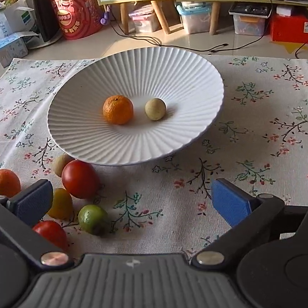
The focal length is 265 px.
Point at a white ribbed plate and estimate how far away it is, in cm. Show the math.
Location: (190, 77)
Opposite edges: (48, 128), (224, 84)
Apparent span = √((224 - 48)² + (128 - 84)²) = 181 px
Real span ≈ 19.9 cm
Depth = focal length · real span / apparent span = 265 · 19.9 / 181 = 29.1 cm
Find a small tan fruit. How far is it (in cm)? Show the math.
Location: (155, 109)
Opposite edges: (155, 98), (156, 121)
Apparent span = √((156 - 155)² + (121 - 98)²) = 23 px
Real span ≈ 2.6 cm
Depth = focal length · real span / apparent span = 265 · 2.6 / 23 = 30.0 cm
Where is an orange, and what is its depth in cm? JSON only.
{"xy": [3, 183], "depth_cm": 25.5}
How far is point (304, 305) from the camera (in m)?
0.03
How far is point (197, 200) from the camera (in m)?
0.23
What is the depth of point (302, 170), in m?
0.21
